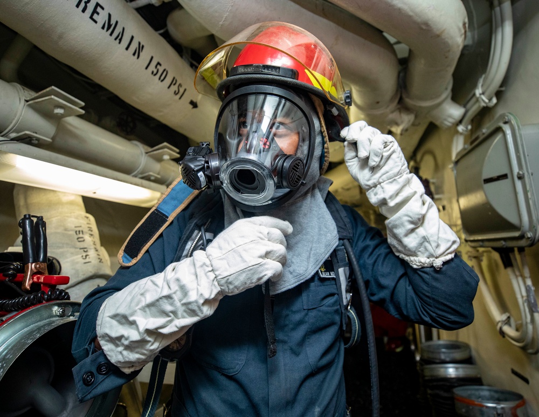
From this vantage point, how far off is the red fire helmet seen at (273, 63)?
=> 66.7 centimeters.
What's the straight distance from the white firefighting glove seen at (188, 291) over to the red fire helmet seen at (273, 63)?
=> 41.1 centimeters.
